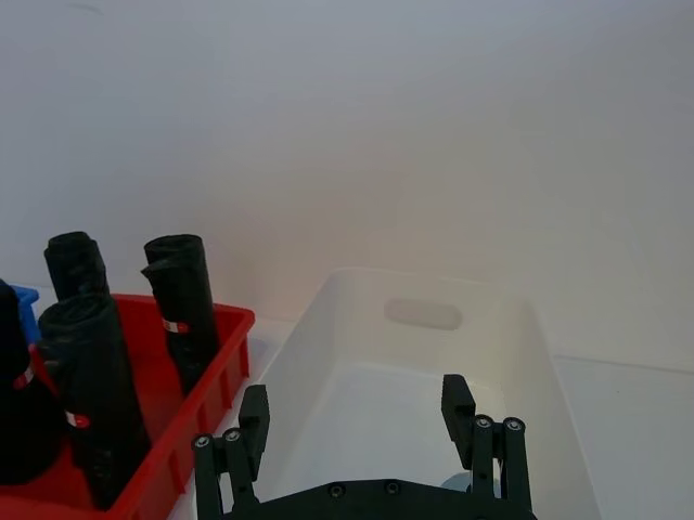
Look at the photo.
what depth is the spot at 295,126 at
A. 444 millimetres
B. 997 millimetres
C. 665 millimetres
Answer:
A.
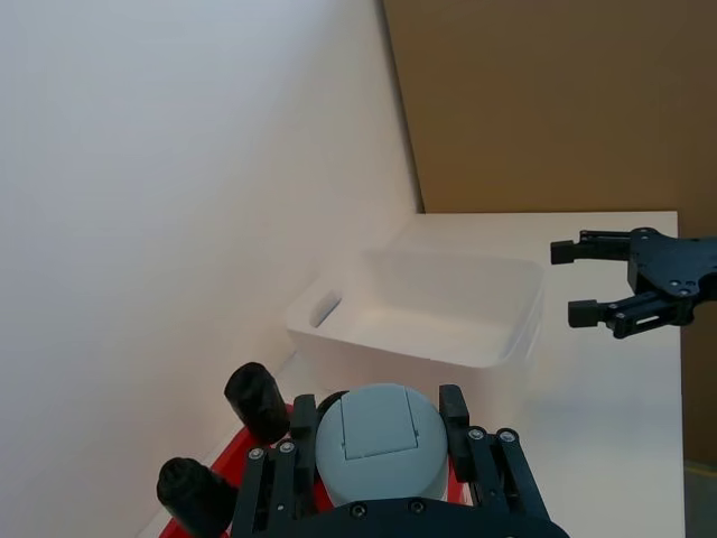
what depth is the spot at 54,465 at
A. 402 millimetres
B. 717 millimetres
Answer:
A.
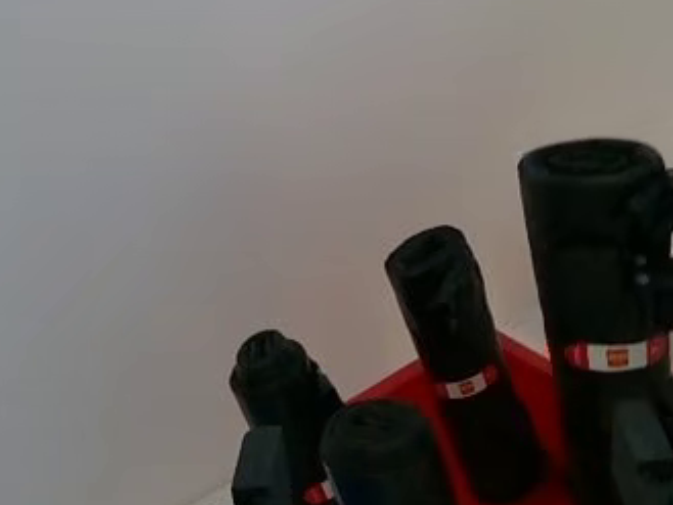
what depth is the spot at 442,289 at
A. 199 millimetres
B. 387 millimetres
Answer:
B.
